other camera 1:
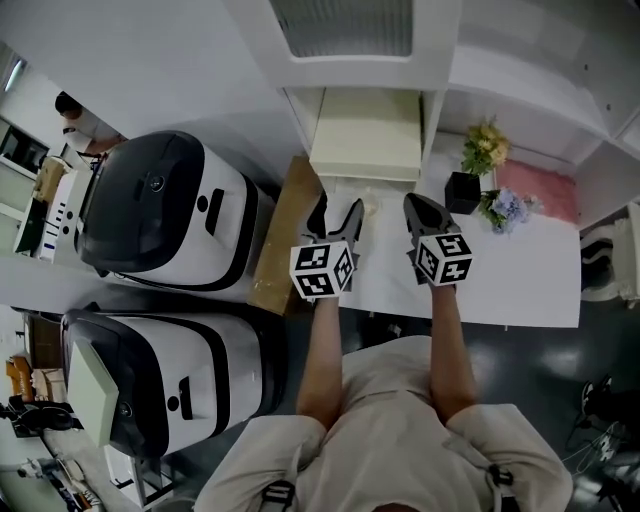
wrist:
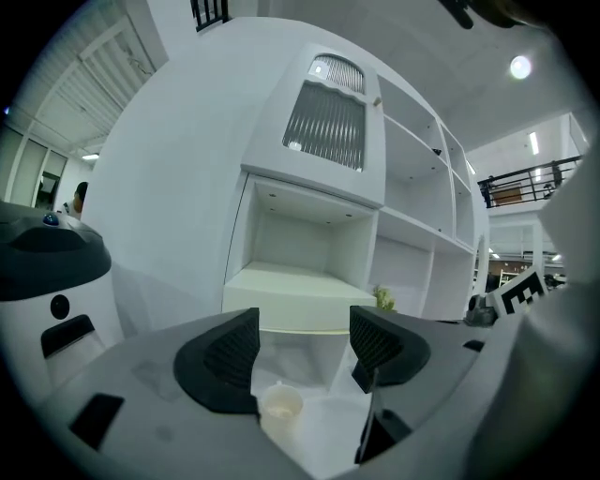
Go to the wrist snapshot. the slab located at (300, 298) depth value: 188 mm
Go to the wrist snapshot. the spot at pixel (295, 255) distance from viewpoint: 475 mm
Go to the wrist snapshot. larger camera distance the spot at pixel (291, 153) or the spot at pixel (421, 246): the spot at pixel (421, 246)
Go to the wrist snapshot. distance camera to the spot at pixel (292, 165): 233 mm
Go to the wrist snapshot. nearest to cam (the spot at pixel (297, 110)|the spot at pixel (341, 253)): the spot at pixel (297, 110)
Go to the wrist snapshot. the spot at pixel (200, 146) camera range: 420 mm
